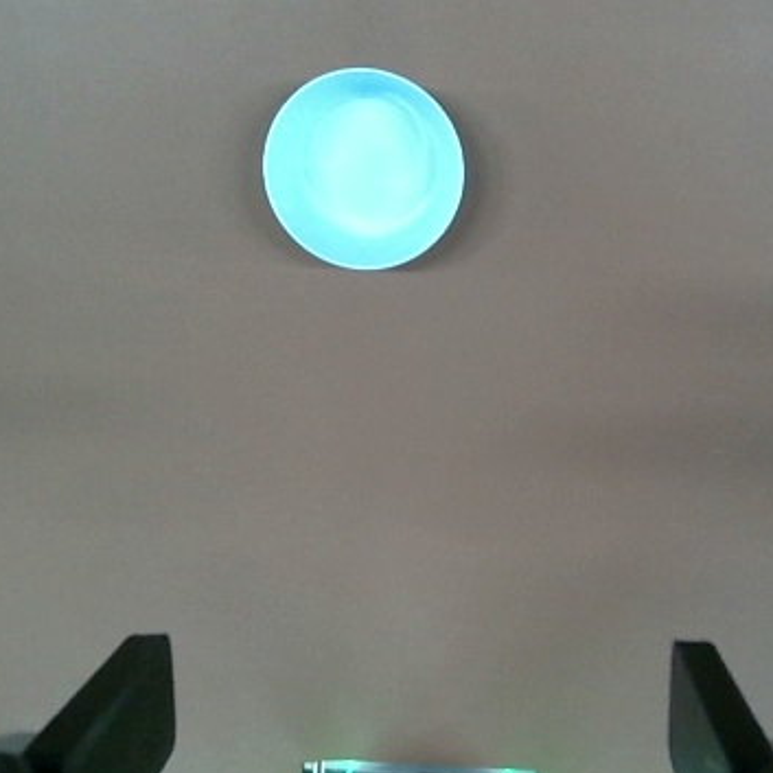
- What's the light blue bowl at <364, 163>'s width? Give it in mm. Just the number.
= 121
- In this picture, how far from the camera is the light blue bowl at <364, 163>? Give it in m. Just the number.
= 0.550
